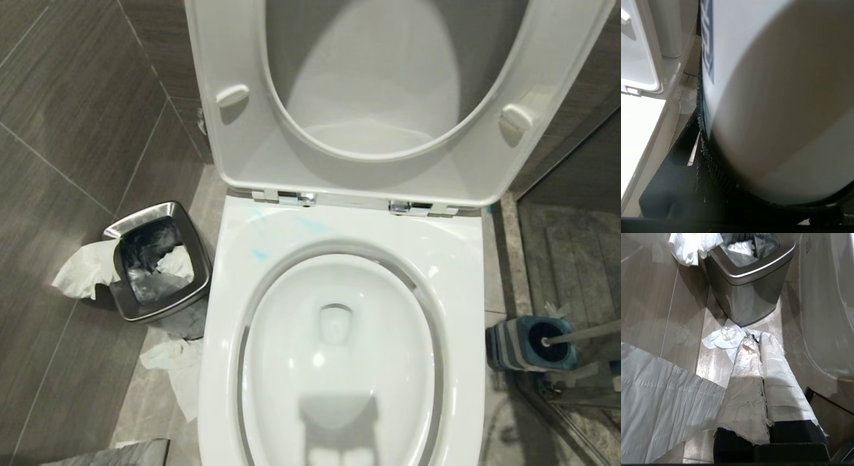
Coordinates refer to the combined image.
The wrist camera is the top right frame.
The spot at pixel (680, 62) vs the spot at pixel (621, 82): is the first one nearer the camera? No.
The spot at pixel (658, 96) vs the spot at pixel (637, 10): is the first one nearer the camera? No.
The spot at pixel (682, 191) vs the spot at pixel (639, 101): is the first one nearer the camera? Yes.
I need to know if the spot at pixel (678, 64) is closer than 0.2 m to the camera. No.
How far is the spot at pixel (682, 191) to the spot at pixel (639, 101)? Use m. 0.374
